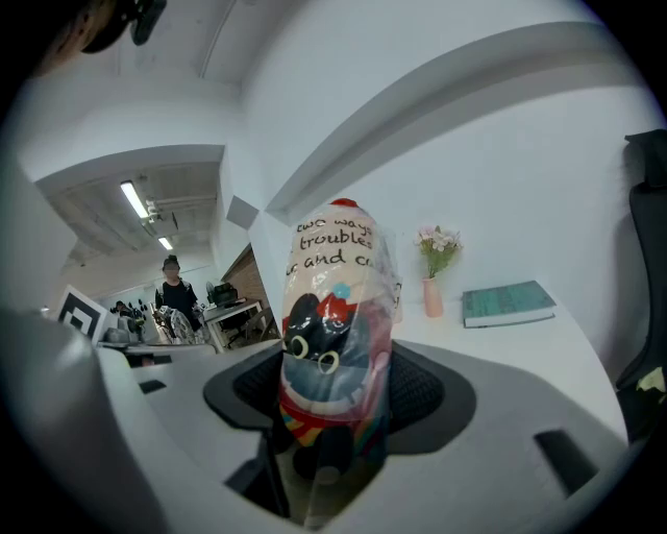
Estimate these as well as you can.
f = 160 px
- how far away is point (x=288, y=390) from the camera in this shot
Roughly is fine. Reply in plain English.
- 6 centimetres.
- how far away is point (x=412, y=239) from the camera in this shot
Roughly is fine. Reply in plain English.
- 55 centimetres.
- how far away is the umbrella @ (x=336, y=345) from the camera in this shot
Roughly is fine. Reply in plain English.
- 6 centimetres.
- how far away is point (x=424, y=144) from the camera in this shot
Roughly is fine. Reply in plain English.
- 41 centimetres.
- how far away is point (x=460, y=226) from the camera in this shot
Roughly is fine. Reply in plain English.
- 42 centimetres.
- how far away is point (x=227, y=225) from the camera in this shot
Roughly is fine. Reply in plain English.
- 220 centimetres.
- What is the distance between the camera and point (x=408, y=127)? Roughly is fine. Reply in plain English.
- 43 centimetres from the camera.
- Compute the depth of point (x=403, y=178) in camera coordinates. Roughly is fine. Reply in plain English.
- Close to 51 centimetres.
